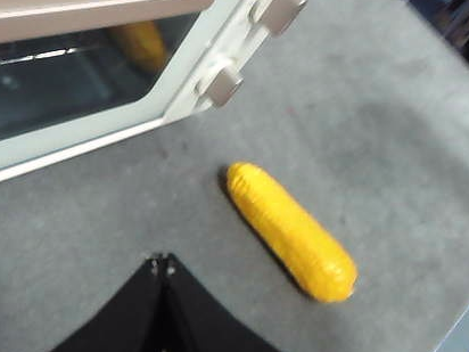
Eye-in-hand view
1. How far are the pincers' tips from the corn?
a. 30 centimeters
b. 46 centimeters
a. 30 centimeters
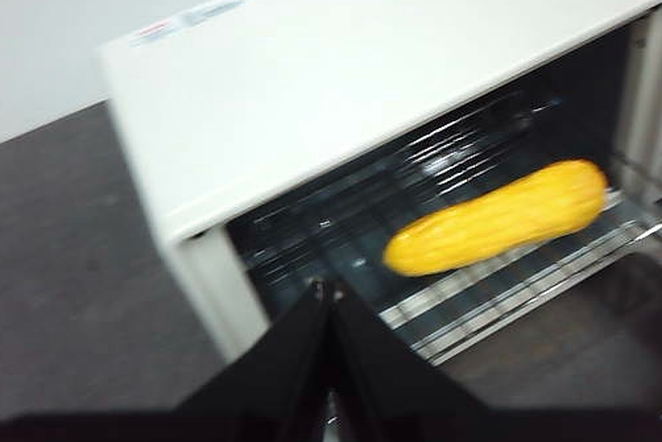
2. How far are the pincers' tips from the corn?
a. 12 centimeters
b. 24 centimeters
b. 24 centimeters
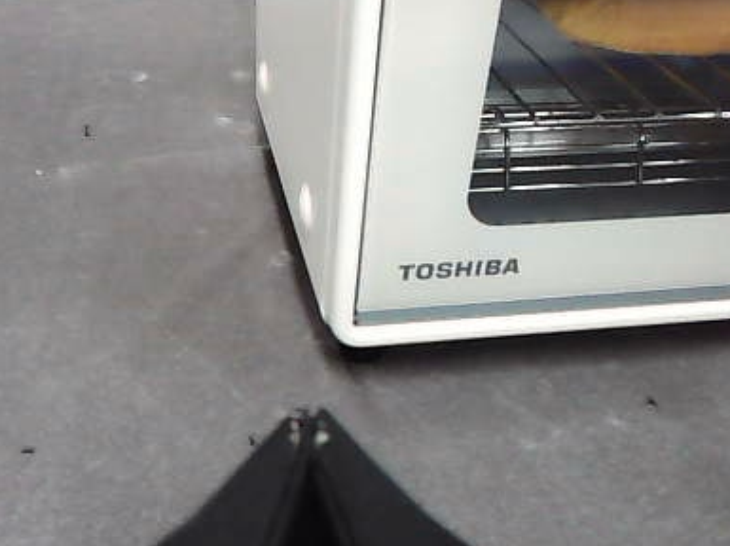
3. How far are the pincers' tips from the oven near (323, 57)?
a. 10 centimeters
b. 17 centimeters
b. 17 centimeters
